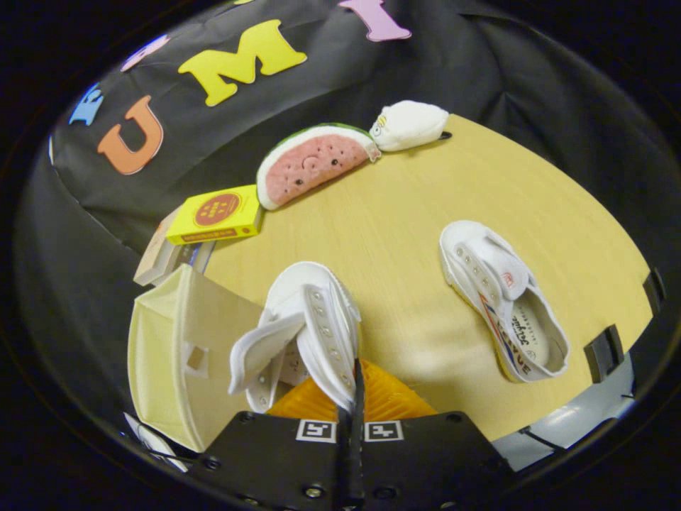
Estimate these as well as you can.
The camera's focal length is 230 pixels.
Estimate the camera's range to the watermelon-slice plush near x=313, y=163. Report lengths in cm. 44.5
Find a yellow carton. Give the pixel, then the depth in cm. x=217, y=214, 49.6 centimeters
Is it the spot at x=435, y=158 or the spot at x=431, y=231 that's closer to the camera? spot at x=431, y=231
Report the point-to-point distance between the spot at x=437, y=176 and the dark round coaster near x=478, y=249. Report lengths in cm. Not in view
Point to the white plush toy, then give the depth in cm. x=410, y=125, 39.5 centimeters
Guess how far the spot at x=521, y=125 is from the lens. Report lengths in cm. 53.5
